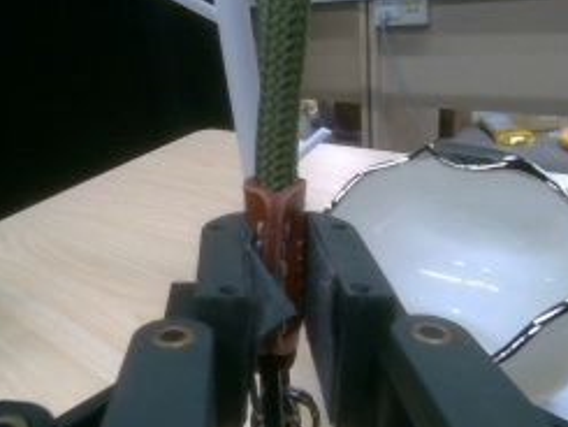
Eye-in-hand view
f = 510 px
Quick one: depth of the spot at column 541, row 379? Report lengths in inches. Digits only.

7.9

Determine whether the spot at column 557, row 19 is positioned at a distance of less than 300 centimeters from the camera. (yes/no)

yes

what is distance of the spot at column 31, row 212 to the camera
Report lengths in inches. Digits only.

21.1

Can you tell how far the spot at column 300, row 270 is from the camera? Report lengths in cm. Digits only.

9.4

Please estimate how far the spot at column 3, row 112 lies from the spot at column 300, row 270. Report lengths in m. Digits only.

1.166

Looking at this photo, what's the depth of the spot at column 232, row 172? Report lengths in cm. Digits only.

57.7

